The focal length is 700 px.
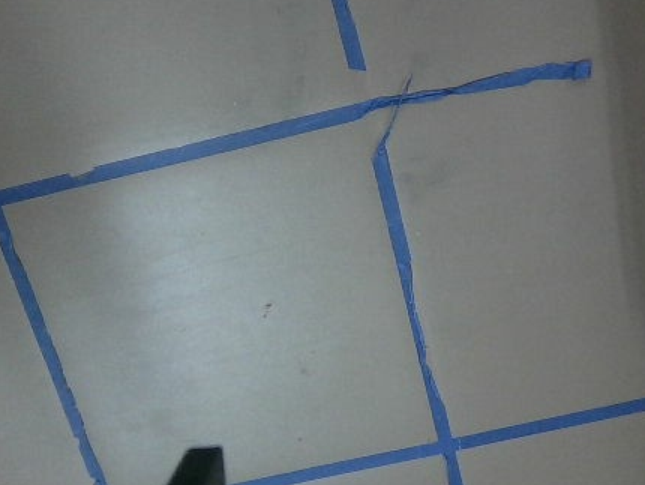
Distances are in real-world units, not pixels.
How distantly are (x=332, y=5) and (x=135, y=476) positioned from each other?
0.344m

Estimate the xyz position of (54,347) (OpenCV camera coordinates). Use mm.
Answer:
(-175, 69, 478)

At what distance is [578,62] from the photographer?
394mm

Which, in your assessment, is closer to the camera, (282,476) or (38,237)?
(38,237)

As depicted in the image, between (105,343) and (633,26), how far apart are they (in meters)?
0.385

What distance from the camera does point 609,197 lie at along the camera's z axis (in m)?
0.417

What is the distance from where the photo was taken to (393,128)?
16.39 inches

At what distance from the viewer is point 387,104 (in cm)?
41.2

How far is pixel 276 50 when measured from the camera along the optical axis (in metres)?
0.409

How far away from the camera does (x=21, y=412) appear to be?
49.5 centimetres

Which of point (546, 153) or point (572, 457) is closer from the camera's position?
point (546, 153)

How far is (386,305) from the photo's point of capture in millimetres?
450

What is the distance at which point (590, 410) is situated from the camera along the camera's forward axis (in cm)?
46.0

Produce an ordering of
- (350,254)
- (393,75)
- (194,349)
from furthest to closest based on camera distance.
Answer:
(194,349) > (350,254) > (393,75)

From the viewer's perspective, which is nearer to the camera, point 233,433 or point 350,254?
point 350,254

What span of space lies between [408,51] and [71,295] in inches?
10.42

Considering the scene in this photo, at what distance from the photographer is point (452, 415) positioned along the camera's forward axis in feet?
1.538

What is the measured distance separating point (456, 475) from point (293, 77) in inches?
11.37

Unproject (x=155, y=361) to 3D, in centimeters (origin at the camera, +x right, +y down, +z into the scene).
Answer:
(-11.0, 7.8, 47.5)

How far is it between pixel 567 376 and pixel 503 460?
0.245 feet

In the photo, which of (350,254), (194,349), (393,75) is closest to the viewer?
(393,75)

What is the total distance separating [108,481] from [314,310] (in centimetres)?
19.4

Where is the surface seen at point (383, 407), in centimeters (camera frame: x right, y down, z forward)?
(4.1, 11.1, 47.1)
